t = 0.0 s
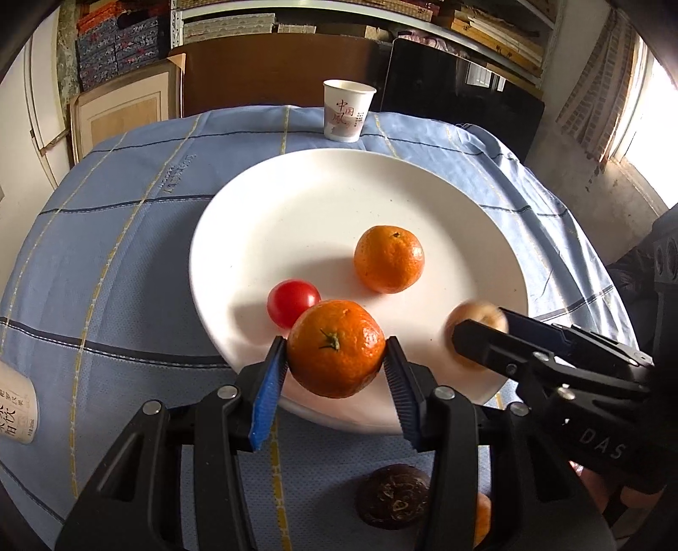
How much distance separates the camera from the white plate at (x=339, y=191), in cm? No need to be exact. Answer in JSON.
{"estimate_cm": 24}
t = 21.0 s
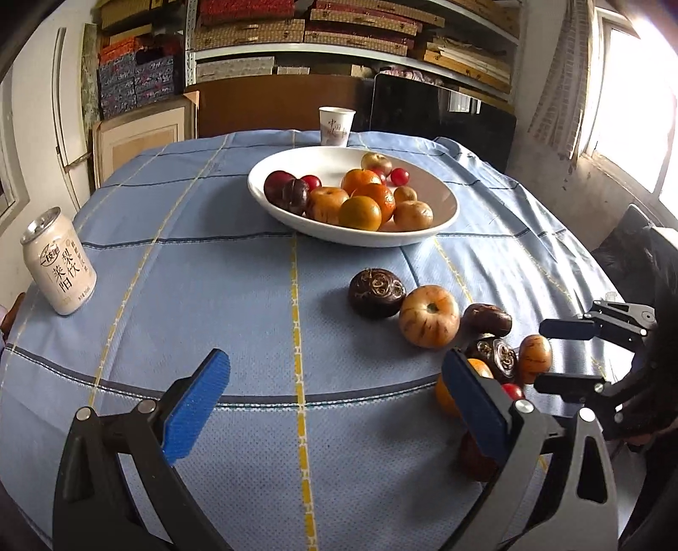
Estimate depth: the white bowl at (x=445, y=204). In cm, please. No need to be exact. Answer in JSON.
{"estimate_cm": 30}
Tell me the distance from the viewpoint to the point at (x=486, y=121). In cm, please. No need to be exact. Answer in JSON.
{"estimate_cm": 113}
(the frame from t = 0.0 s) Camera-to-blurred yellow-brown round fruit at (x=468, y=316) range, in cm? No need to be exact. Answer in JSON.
{"estimate_cm": 13}
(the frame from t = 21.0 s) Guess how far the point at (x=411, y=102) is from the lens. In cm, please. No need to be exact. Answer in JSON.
{"estimate_cm": 105}
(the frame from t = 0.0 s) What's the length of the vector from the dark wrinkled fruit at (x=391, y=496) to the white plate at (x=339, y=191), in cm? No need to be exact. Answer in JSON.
{"estimate_cm": 25}
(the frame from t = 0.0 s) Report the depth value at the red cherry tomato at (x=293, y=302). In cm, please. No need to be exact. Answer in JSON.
{"estimate_cm": 14}
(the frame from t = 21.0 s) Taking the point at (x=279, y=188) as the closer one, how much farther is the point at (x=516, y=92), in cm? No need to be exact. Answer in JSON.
{"estimate_cm": 81}
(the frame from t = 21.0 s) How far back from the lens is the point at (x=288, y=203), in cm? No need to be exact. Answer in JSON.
{"estimate_cm": 23}
